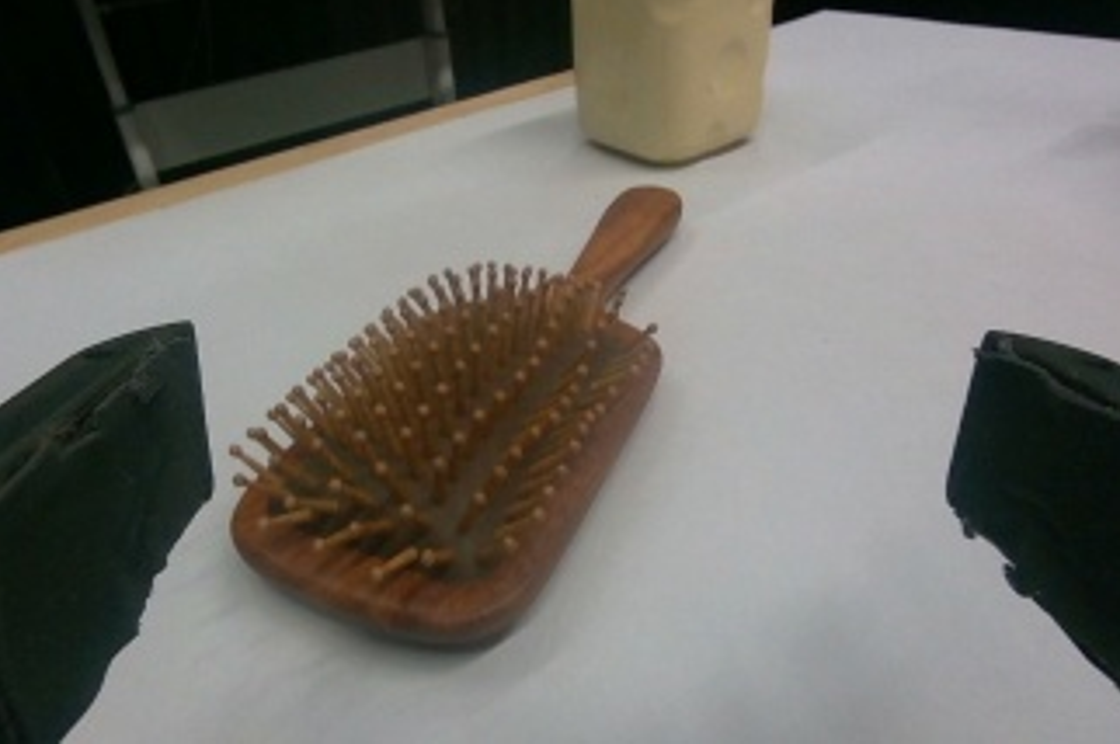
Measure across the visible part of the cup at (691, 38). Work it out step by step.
Real size ≈ 9.8 cm
Edge pixels: (575, 38), (766, 38)
Apparent size = 766 − 575 = 191 px
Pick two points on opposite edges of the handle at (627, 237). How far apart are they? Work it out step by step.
Real size ≈ 2.7 cm
Edge pixels: (605, 216), (650, 260)
Apparent size = √((650 − 605)² + (260 − 216)²) = 63 px
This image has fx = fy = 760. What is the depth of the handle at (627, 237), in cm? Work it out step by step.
Depth = focal length × real size / apparent size = 760 × 2.7 / 63 = 32.6 cm
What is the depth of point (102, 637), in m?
0.071
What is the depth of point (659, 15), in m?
0.355
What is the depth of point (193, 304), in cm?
31.9
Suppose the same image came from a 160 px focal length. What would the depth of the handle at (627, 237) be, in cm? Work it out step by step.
Depth = focal length × real size / apparent size = 160 × 2.7 / 63 = 6.9 cm
